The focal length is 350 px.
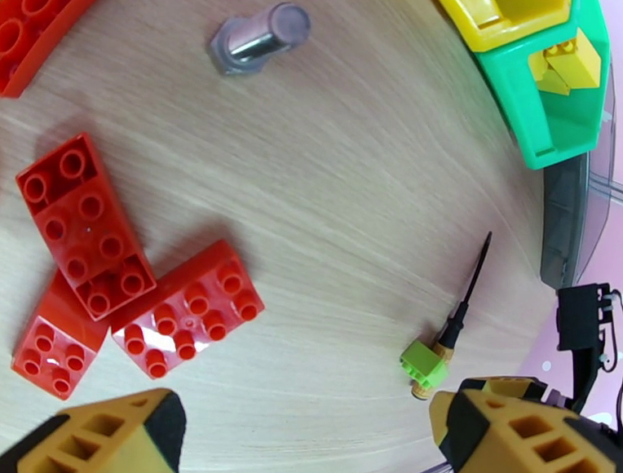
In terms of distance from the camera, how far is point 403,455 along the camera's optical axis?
1.200 ft

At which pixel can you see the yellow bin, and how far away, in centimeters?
(506, 22), 13.0 centimeters

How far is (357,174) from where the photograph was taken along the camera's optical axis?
17.5 centimetres

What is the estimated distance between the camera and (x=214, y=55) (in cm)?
11.9

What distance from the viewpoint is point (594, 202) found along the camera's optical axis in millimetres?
290

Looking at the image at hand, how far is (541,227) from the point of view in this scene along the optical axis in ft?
1.143

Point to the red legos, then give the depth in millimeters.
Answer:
(86, 225), 97 millimeters

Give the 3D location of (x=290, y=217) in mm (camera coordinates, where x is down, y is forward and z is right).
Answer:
(-9, 163, -10)

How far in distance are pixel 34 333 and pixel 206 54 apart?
5.13 inches

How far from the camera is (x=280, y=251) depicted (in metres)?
0.166

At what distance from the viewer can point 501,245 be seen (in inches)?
11.52

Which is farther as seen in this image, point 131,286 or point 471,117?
point 471,117

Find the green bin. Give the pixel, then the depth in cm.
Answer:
[510,96], 17.2 cm

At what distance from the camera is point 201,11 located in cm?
10.8

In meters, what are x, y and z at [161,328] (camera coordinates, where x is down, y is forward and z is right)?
(0.036, 0.124, -0.060)

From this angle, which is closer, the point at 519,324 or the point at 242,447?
the point at 242,447

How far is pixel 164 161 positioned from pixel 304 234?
0.077 m

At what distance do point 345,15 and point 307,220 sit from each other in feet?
0.346

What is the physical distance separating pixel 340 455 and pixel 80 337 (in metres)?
0.267
